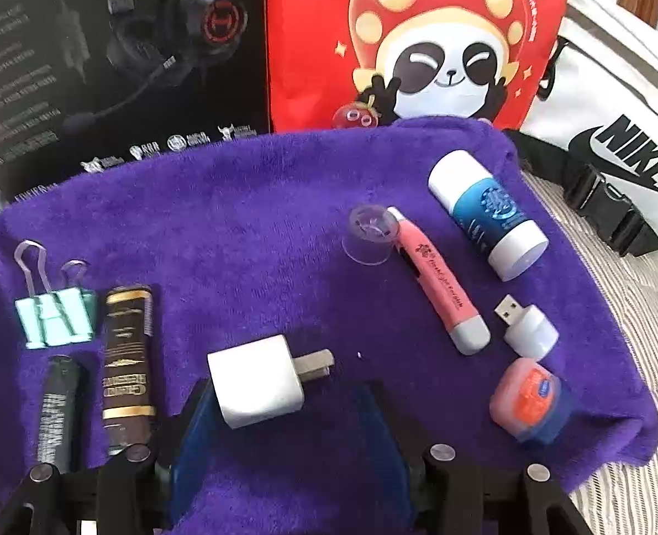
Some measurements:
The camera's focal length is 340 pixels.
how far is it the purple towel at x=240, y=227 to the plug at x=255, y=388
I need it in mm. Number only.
101
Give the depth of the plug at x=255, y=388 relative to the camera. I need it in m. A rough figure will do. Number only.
0.10
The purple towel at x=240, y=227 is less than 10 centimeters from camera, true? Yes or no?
no
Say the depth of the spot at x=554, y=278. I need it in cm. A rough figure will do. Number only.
17
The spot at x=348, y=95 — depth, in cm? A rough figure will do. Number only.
20
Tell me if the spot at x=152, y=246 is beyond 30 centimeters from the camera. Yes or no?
no
